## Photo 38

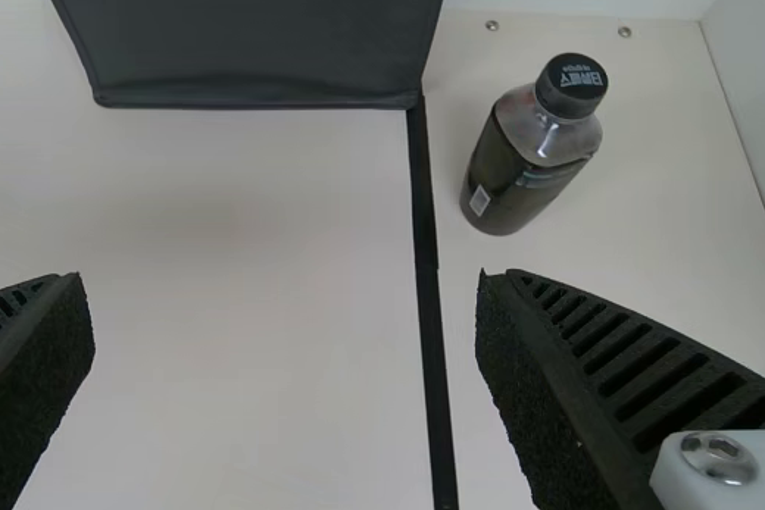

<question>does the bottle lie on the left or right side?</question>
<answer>right</answer>
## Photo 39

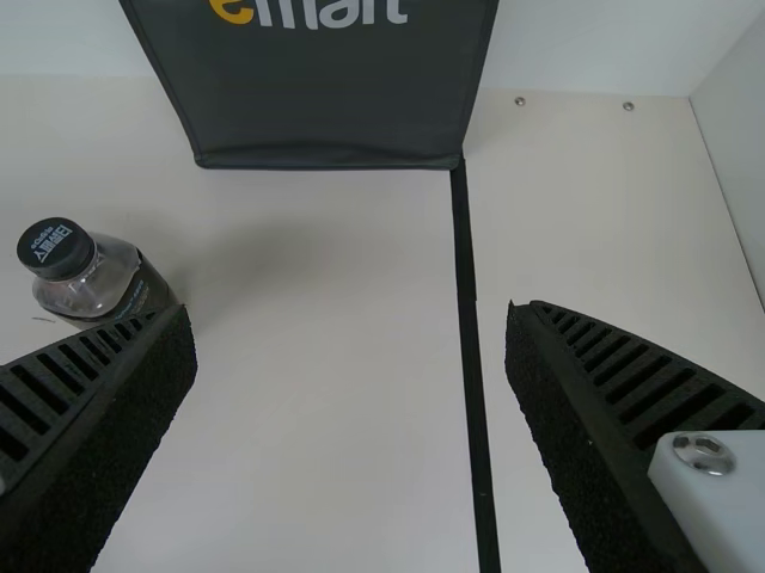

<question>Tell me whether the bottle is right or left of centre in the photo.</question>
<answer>left</answer>
